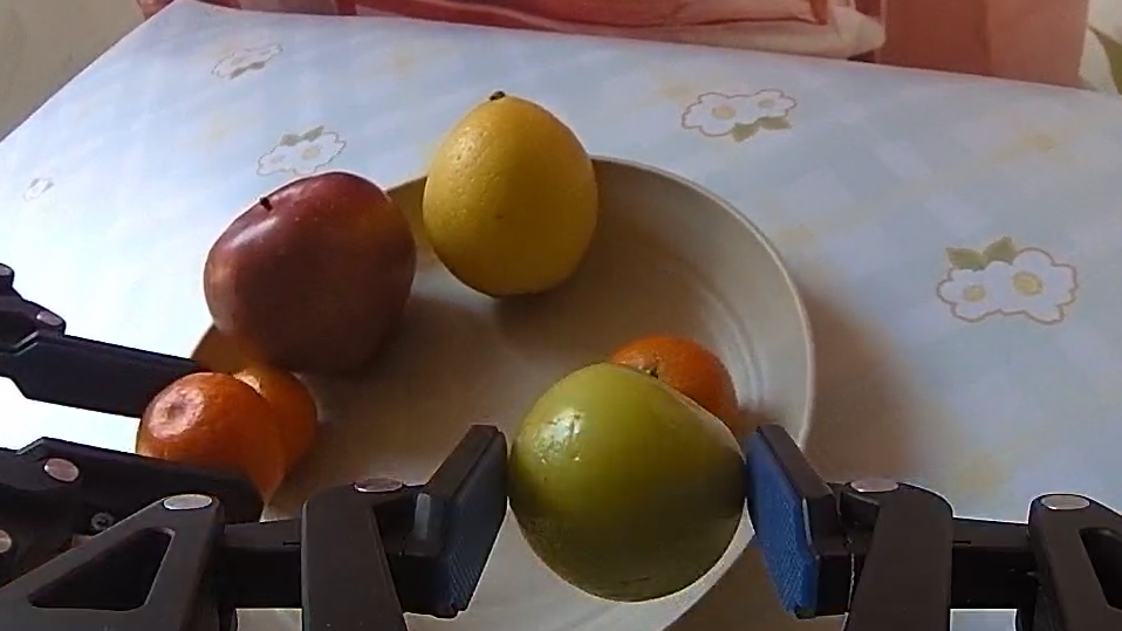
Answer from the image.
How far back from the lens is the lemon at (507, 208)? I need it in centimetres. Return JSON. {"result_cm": 25.2}
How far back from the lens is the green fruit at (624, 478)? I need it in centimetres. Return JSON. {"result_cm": 13.0}
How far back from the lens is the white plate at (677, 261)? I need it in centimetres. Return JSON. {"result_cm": 27.1}
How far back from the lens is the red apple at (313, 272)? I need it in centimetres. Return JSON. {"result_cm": 24.0}
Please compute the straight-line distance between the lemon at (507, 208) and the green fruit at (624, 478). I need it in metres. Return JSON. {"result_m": 0.135}
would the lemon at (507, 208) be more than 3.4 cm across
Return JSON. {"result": true}
